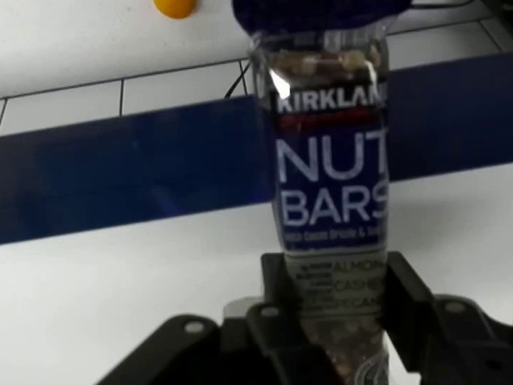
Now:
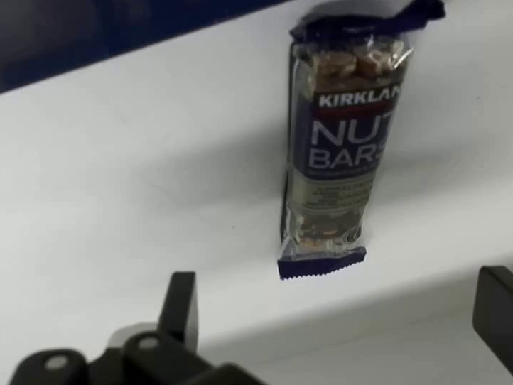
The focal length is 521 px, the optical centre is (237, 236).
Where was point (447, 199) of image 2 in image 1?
hidden
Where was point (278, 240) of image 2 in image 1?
hidden
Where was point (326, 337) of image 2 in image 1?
out of view
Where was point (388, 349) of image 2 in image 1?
out of view
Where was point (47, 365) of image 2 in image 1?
on the gripper
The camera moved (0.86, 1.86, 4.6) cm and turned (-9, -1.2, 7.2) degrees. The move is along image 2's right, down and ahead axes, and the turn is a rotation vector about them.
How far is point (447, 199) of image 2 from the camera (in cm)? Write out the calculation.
Same point in image 1: hidden, so can't triangulate
Depth ≈ 25.6 cm
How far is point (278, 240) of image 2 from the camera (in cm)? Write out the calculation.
Same point in image 1: hidden, so can't triangulate
Depth ≈ 25.8 cm
